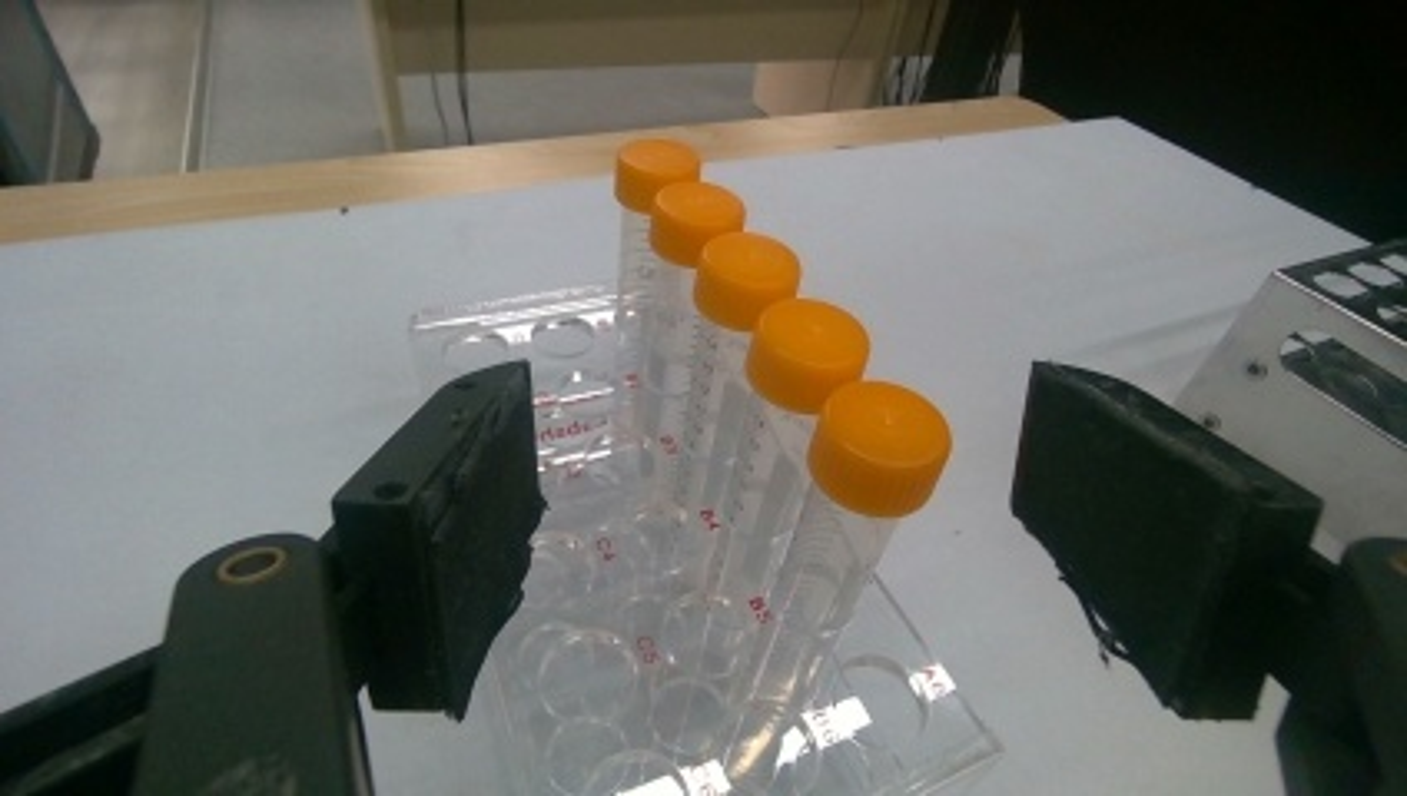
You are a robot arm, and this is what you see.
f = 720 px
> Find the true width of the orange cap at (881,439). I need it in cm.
1.9 centimeters.
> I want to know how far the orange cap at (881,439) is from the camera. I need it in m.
0.109 meters.
